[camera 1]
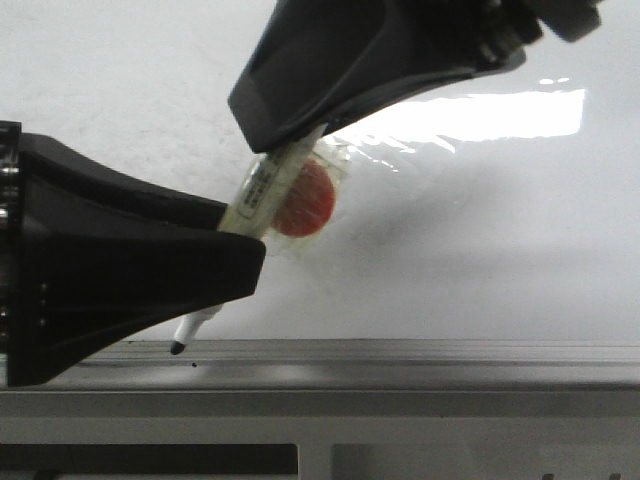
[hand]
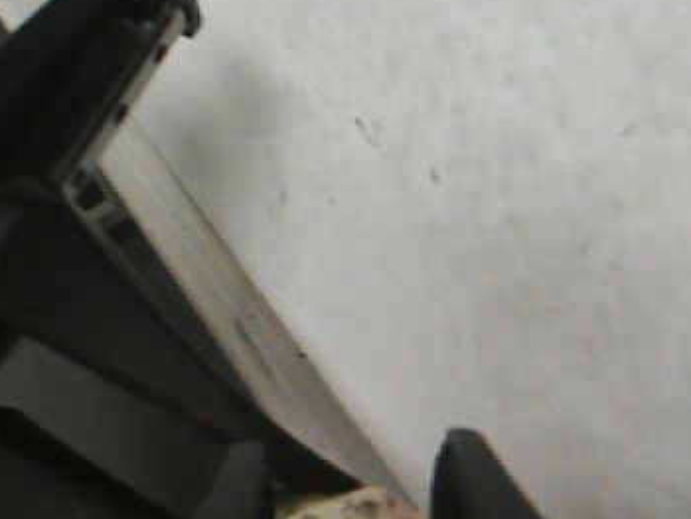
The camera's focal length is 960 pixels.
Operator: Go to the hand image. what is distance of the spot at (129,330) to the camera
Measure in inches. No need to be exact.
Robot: 6 in.
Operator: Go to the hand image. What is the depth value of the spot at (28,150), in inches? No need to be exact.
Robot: 7 in.
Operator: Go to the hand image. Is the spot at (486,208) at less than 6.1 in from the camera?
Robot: Nope.
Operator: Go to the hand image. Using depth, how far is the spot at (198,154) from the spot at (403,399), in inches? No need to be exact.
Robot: 4 in.
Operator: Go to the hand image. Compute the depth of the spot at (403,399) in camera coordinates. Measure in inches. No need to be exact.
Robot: 9 in.
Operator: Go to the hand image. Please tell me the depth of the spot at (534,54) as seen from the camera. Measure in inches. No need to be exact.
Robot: 8 in.
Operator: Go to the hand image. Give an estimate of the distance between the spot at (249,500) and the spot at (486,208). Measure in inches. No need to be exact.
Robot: 5 in.
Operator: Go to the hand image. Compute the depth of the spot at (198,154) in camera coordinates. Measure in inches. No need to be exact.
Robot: 11 in.
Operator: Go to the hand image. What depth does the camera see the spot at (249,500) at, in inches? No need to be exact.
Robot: 4 in.
